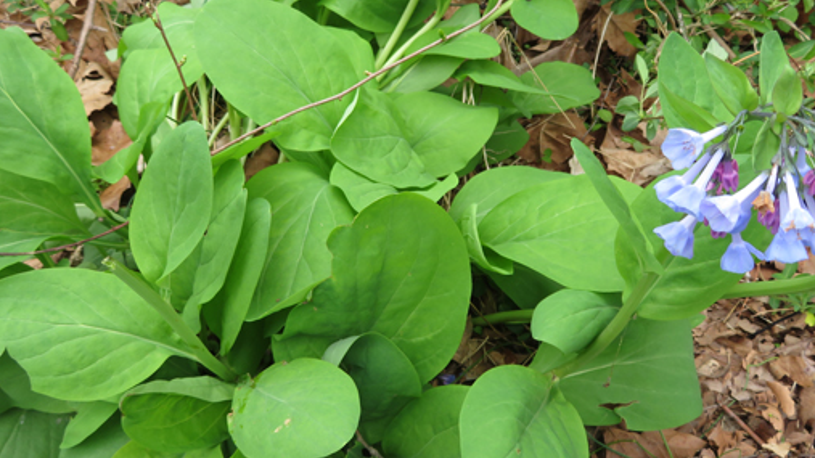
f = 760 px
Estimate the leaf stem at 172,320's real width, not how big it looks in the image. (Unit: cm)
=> 0.5
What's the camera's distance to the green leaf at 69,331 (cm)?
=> 30.3
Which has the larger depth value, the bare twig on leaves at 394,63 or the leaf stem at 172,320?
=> bare twig on leaves
